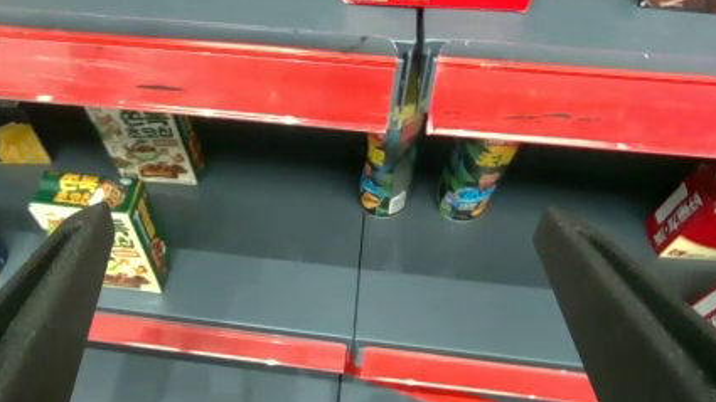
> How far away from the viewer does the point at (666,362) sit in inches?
3.4 inches.
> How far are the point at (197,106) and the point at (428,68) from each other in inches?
5.0 inches.
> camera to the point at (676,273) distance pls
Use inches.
26.1 inches.
